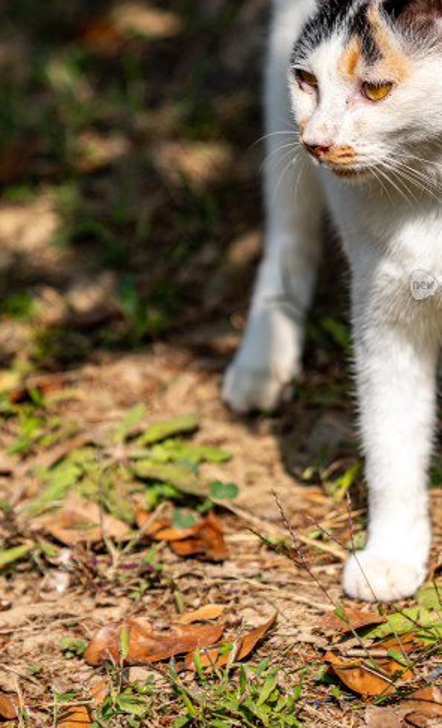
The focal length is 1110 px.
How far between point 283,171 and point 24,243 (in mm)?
1255

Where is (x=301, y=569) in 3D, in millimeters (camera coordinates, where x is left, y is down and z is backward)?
(-202, 509, -2790)

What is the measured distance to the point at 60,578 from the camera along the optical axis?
2871mm

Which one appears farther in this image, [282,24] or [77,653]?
[282,24]

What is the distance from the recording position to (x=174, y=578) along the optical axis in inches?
110

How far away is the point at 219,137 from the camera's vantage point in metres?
4.39

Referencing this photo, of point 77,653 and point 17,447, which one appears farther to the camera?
point 17,447

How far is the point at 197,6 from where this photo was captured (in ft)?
16.9

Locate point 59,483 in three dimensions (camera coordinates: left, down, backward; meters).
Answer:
(0.44, 0.33, -3.11)

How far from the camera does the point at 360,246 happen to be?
2.63 meters

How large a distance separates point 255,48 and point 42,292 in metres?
1.34

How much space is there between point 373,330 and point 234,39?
2.26 meters

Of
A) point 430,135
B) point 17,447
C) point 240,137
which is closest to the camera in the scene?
point 430,135

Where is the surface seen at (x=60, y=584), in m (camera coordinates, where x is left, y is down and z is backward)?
(0.40, 0.55, -2.85)

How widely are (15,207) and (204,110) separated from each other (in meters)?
0.86

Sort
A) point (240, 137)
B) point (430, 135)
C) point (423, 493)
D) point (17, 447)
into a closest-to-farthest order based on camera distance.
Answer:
point (430, 135) → point (423, 493) → point (17, 447) → point (240, 137)

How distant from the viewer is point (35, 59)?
5034mm

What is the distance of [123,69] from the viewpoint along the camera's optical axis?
4913 millimetres

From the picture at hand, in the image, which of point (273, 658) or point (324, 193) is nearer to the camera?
point (273, 658)

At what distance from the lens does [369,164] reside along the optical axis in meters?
2.24

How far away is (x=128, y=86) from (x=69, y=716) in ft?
10.1

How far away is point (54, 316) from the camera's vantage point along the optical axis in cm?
383

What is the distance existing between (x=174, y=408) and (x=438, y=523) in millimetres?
938
